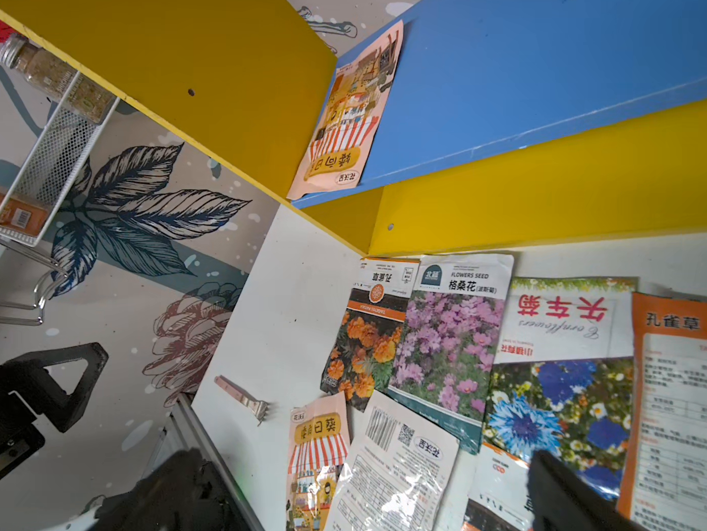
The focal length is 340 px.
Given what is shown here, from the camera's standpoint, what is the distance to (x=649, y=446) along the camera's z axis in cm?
21.8

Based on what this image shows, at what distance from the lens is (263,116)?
367 millimetres

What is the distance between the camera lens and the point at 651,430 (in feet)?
0.720

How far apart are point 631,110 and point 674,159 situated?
5.58 inches

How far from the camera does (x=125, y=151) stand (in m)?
0.619

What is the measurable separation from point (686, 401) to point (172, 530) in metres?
0.288

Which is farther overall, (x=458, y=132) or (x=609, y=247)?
(x=609, y=247)

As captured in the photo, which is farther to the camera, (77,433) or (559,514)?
(77,433)

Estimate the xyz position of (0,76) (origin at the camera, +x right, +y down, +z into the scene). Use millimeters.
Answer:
(-519, -259, 515)

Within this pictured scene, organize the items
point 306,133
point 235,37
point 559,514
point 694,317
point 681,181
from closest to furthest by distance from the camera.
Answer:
point 559,514, point 694,317, point 681,181, point 235,37, point 306,133

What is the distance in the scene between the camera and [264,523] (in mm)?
432

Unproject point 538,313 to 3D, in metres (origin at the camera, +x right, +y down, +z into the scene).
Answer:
(0.161, 0.039, 0.296)

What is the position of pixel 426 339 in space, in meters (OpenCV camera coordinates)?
(0.078, 0.073, 0.360)

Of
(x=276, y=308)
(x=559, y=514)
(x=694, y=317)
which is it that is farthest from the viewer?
(x=276, y=308)

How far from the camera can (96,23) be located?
0.268 meters

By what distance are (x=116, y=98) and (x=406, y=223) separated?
0.455 metres

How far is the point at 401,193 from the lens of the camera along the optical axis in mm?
465

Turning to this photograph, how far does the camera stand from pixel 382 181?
294 millimetres

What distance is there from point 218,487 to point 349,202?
0.432 m

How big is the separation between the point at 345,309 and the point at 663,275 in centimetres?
33.3

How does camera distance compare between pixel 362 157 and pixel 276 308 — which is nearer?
pixel 362 157

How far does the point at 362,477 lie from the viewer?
13.96 inches

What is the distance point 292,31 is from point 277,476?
0.510 metres
